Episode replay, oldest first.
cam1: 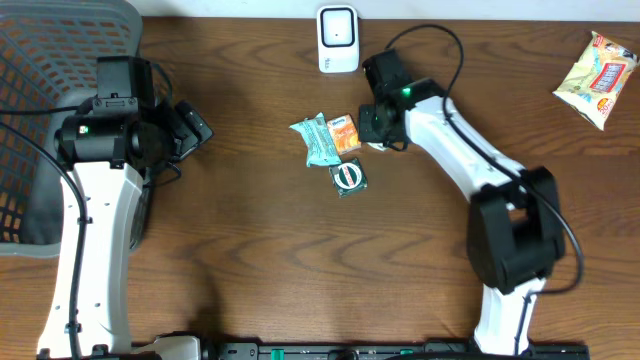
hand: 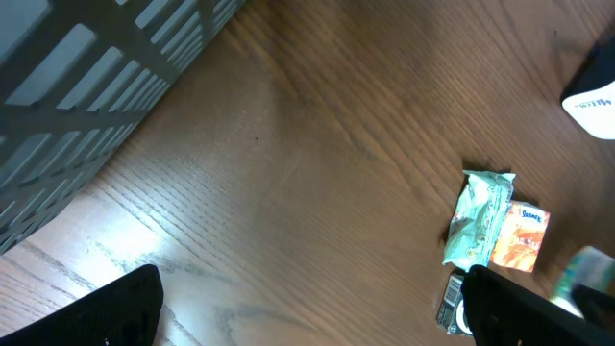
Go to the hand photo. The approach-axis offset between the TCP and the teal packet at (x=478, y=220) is 21 cm.
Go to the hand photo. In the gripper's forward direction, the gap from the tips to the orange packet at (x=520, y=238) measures 21 cm.
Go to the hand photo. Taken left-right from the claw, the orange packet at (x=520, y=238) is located 24 cm right.
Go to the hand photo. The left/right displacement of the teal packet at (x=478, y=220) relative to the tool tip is 18 cm right.
